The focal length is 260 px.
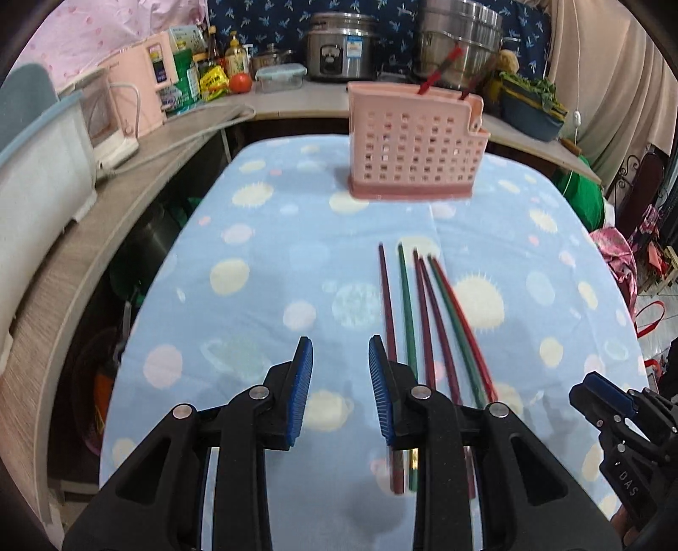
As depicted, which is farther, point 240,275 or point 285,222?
point 285,222

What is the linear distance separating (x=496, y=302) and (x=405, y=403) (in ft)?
0.692

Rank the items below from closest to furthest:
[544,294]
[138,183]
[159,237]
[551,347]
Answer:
[551,347]
[544,294]
[138,183]
[159,237]

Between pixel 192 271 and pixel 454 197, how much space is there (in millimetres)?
354

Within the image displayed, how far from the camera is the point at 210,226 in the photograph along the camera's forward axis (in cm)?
30.3

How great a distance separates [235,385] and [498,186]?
0.468m

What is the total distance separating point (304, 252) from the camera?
0.900 ft

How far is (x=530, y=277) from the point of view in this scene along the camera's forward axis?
248mm

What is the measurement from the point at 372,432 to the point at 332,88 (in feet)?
2.615

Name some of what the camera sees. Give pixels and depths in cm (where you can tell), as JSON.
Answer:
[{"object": "green can", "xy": [180, 76]}, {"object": "perforated pink holder", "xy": [413, 143], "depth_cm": 26.9}, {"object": "yellow packet", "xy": [213, 80], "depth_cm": 61.5}, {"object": "rice cooker", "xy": [340, 40]}]

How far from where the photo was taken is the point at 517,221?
0.311 metres

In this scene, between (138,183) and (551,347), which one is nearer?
(551,347)

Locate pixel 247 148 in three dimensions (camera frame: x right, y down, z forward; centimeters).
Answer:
(-18.1, -24.8, 44.9)

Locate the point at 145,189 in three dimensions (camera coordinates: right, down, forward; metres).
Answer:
(-0.253, -0.111, 0.257)

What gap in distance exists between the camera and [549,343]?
19.9cm

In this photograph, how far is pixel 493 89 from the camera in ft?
1.937

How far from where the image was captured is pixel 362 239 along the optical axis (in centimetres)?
28.5

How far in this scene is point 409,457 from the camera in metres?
0.153
